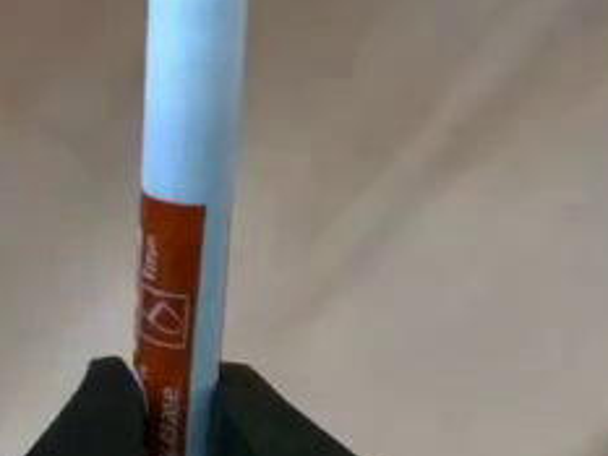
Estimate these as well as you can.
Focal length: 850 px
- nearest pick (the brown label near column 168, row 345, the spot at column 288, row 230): The brown label near column 168, row 345.
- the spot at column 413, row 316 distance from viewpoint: 201 millimetres.
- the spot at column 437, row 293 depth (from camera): 199 millimetres.
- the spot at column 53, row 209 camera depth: 197 millimetres.
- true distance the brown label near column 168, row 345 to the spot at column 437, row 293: 118 millimetres.
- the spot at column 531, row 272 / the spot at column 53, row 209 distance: 108 millimetres.
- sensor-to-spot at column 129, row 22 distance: 185 millimetres.
